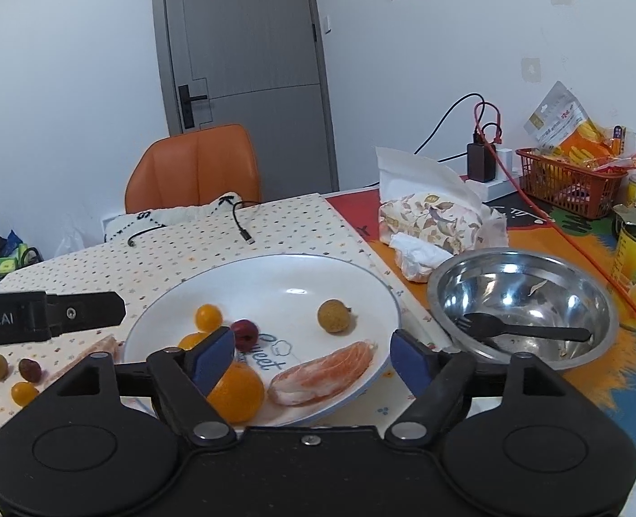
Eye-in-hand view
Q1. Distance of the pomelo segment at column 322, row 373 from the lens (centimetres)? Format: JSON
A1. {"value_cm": 19.7}

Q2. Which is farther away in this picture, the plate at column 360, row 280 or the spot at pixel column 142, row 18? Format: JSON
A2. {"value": "spot at pixel column 142, row 18"}

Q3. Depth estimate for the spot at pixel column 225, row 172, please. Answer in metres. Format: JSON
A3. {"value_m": 0.954}

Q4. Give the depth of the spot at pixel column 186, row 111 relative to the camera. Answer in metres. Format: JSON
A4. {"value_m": 1.549}

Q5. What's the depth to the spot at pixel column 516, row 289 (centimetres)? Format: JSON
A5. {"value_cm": 24.6}

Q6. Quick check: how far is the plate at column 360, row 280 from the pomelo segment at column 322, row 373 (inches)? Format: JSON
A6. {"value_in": 4.1}

